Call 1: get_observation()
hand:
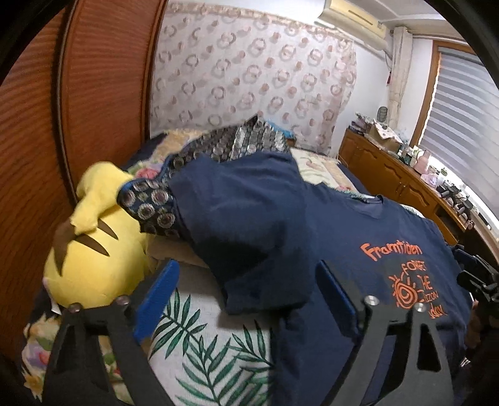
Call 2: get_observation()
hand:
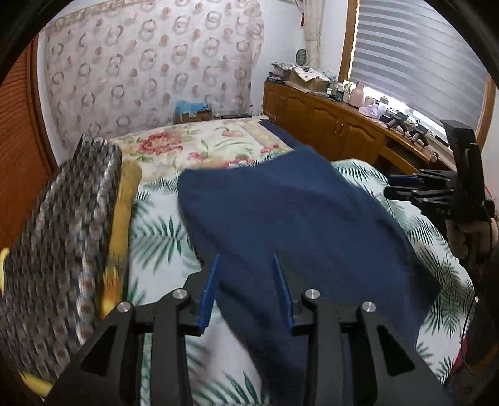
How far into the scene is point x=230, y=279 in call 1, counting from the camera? 6.1 inches
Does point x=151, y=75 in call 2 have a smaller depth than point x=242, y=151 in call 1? no
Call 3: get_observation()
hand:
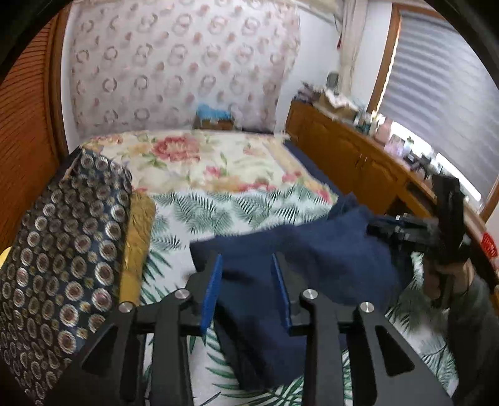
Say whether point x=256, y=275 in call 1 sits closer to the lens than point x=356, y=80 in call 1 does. yes
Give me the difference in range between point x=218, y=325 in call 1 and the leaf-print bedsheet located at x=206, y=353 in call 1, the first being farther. 0.9 inches
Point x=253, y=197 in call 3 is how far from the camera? 28.2 inches
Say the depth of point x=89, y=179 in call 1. 12.0 inches
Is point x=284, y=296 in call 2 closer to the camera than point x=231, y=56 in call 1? yes
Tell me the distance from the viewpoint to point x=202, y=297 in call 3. 2.9 inches
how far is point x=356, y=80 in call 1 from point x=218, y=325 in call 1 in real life 100.7 inches
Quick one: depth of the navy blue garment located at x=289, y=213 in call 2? 9.3 inches
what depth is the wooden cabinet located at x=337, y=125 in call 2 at 50.6 inches
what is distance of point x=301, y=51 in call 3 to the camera 58.2 inches
